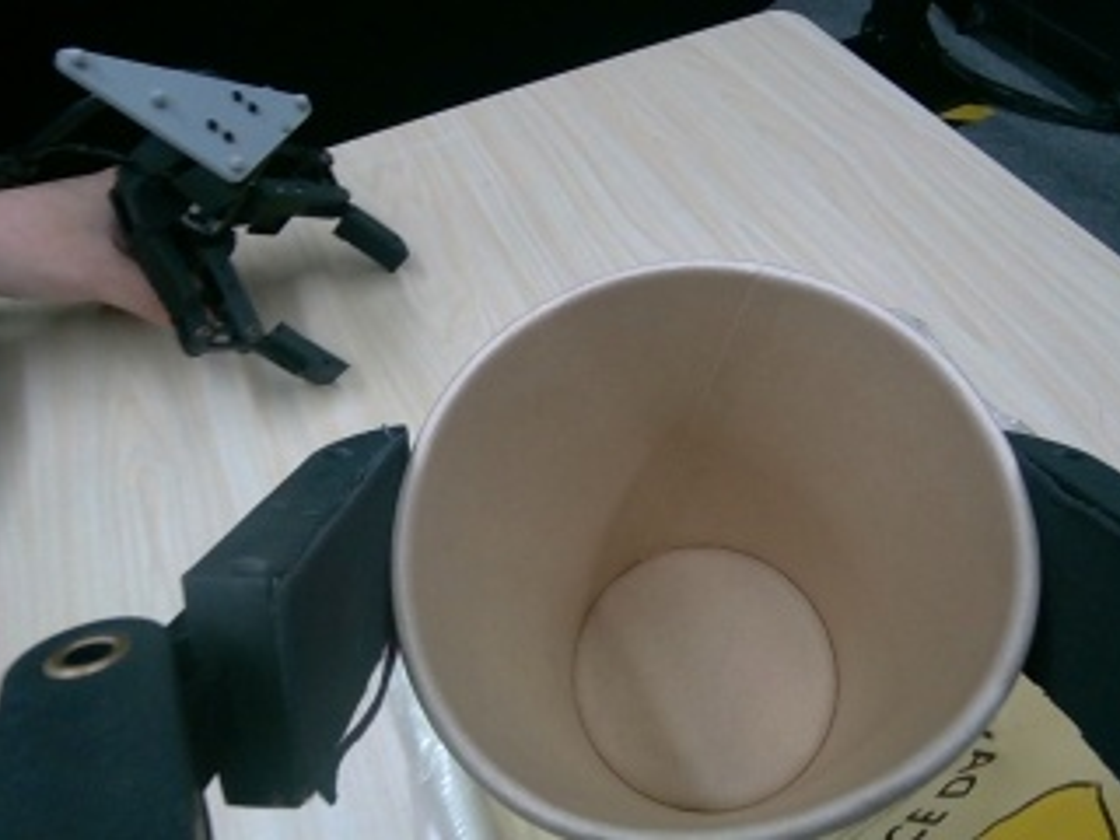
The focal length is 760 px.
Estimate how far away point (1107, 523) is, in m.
0.07
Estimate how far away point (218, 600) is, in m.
0.06
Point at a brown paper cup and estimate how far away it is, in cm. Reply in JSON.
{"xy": [719, 533], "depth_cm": 16.3}
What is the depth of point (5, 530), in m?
0.35
